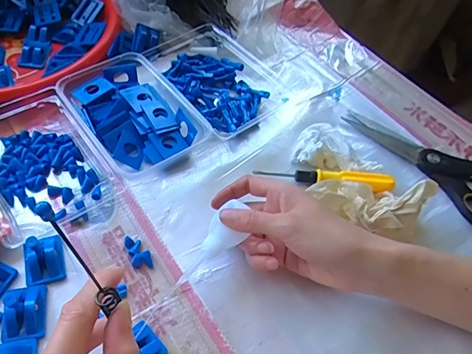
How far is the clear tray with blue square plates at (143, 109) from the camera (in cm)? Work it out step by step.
Edge pixels: (81, 70), (179, 171)
Real size across the line of sight ≈ 16.0 cm
Size in pixels = √((179 - 81)² + (171 - 70)²) = 141 px
Focal length ≈ 390 px
Distance = focal length · real size / size in pixels = 390 · 16.0 / 141 = 44.3 cm
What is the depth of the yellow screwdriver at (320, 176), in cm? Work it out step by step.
Edge pixels: (253, 172), (395, 185)
Real size across the line of sight ≈ 15.1 cm
Size in pixels = √((395 - 253)² + (185 - 172)²) = 143 px
Distance = focal length · real size / size in pixels = 390 · 15.1 / 143 = 41.2 cm
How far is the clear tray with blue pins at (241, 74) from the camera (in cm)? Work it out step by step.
Edge pixels: (176, 36), (260, 120)
Real size across the line of sight ≈ 15.1 cm
Size in pixels = √((260 - 176)² + (120 - 36)²) = 119 px
Distance = focal length · real size / size in pixels = 390 · 15.1 / 119 = 49.5 cm
